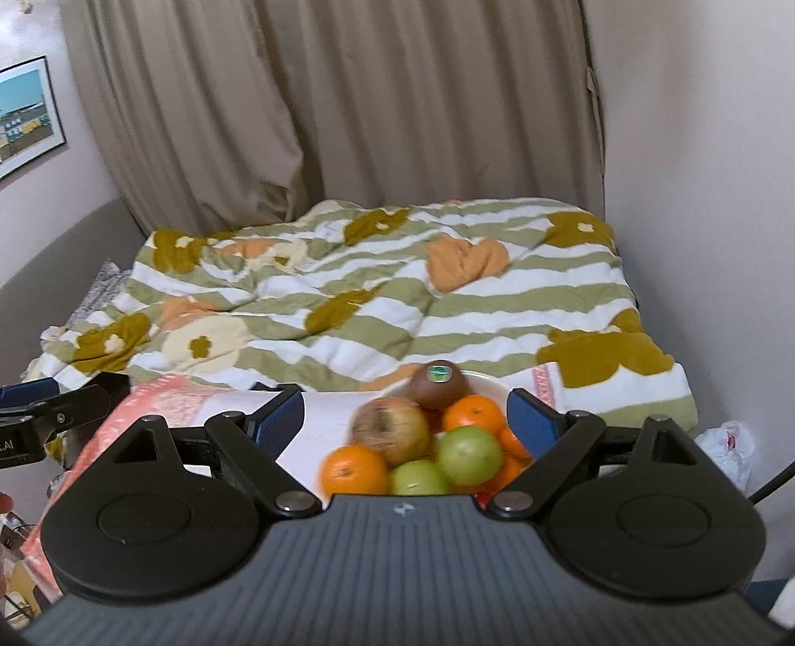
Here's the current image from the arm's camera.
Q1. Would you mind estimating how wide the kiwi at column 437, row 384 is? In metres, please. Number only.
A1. 0.054

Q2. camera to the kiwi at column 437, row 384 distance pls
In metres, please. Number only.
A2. 0.347

